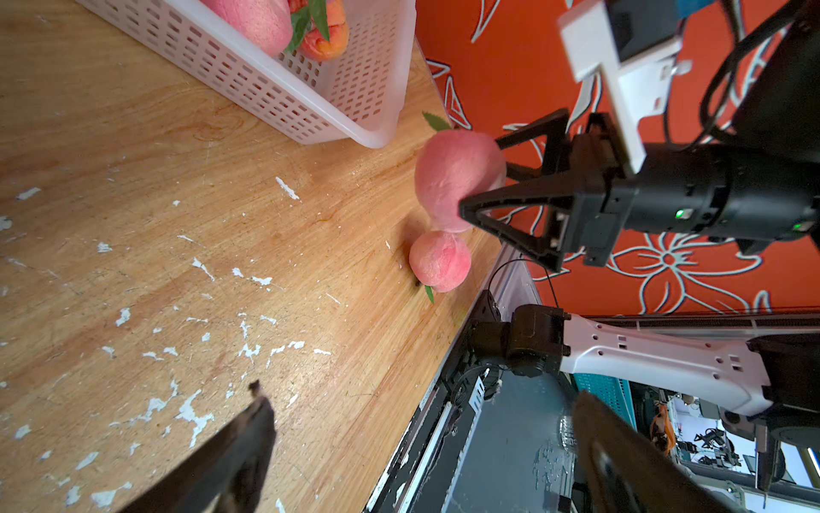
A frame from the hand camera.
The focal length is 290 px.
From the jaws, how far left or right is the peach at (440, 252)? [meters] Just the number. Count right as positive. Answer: 0.033
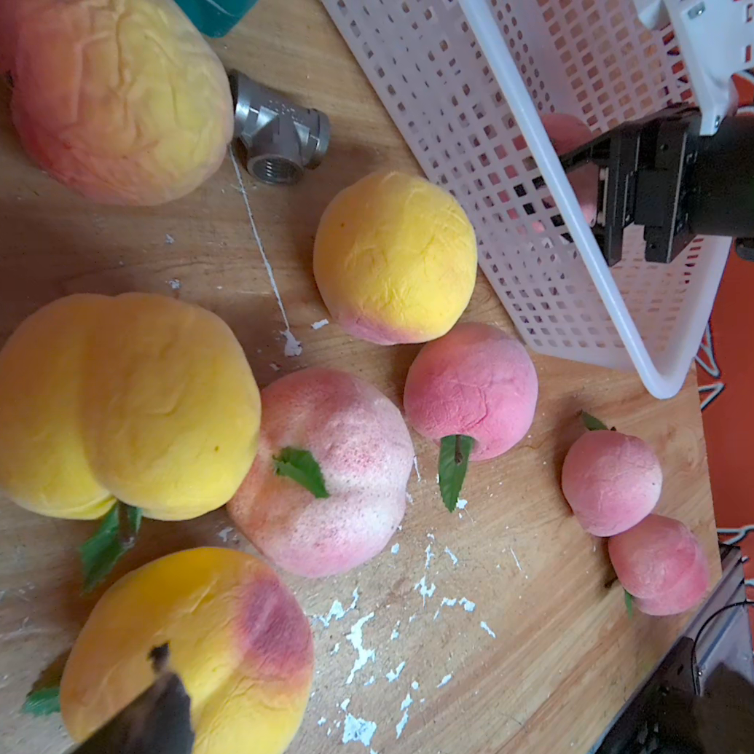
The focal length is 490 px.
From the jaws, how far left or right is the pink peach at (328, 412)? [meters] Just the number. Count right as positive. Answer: -0.039
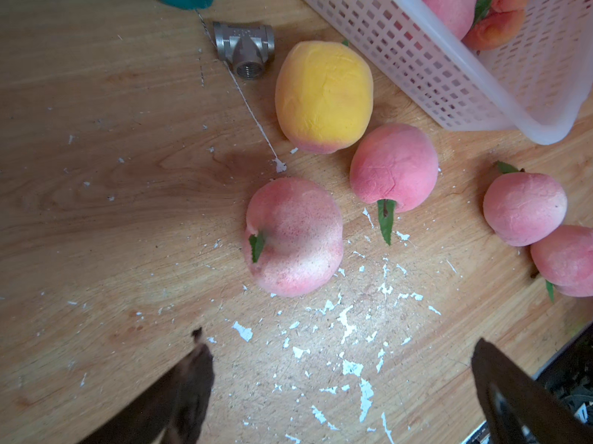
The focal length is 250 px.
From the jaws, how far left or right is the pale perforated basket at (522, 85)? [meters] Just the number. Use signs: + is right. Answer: 0.188
